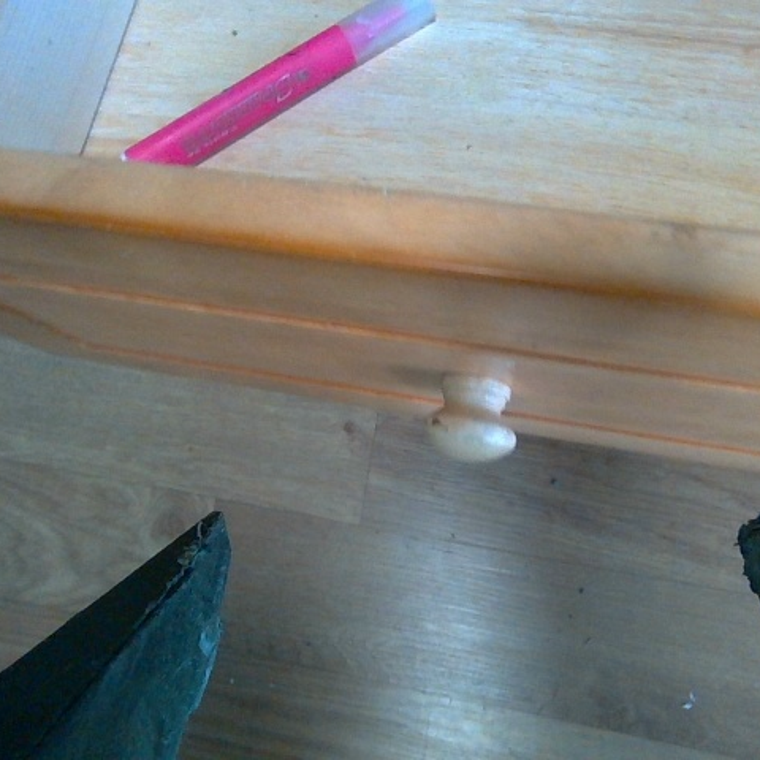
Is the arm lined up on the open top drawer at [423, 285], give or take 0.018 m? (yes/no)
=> No
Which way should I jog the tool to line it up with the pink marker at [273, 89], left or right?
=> Left
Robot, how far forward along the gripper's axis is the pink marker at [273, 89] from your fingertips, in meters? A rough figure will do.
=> 0.18 m
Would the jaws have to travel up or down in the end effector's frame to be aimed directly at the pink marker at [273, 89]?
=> Up
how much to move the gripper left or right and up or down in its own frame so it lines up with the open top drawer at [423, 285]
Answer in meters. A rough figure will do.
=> 0.01 m left, 0.03 m up
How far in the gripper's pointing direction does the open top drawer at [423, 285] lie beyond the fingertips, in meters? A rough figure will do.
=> 0.03 m
